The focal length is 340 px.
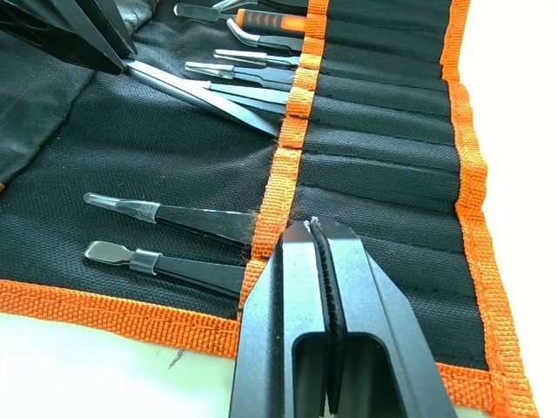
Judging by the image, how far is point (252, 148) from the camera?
12.8cm

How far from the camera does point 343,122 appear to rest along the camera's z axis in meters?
0.14

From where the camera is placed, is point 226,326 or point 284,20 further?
point 284,20

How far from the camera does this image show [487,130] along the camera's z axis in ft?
0.43

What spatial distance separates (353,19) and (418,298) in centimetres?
13.4

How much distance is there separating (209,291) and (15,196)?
0.242 ft

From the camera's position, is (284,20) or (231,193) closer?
(231,193)

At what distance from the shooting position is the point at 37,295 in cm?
9.1

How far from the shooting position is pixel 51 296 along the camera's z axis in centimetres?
9.0

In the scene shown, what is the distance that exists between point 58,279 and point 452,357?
0.11 meters

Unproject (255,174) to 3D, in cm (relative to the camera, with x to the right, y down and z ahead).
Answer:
(-0.8, -1.1, 11.9)

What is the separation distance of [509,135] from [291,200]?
9.1cm

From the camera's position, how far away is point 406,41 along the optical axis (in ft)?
0.52

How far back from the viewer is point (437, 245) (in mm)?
107

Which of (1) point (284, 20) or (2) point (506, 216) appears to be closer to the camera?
(2) point (506, 216)

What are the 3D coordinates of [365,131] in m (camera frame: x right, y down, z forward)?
(0.034, -0.029, 0.134)

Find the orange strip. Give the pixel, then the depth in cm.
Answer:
(287, 157), 12.2 cm

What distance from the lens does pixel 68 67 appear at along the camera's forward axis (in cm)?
13.6
